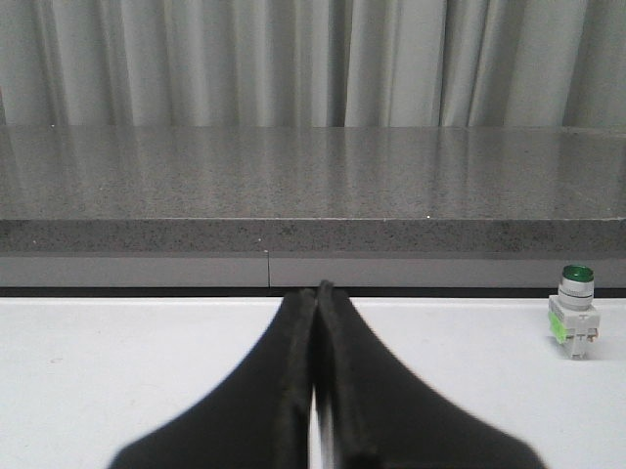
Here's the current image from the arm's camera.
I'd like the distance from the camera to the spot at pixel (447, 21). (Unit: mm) 1048 mm.
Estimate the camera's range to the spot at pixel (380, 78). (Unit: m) 1.084 m.
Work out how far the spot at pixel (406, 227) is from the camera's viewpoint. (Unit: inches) 19.9 in.
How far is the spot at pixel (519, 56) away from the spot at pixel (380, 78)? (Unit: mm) 312 mm.
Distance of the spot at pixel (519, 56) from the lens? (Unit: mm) 1083 mm.
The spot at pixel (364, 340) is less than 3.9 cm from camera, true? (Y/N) N.
